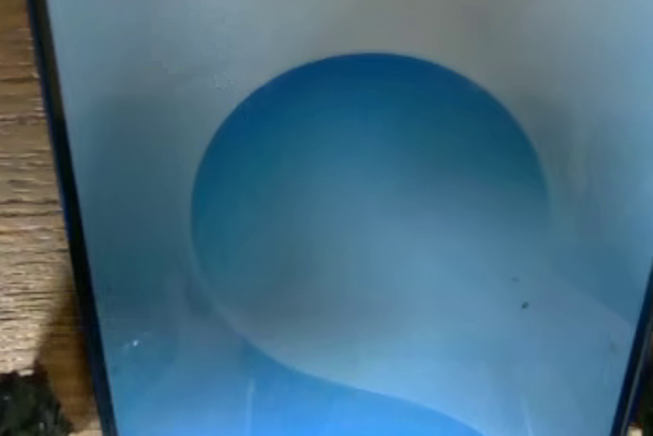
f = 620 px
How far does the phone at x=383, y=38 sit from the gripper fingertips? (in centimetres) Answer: roughly 6 centimetres
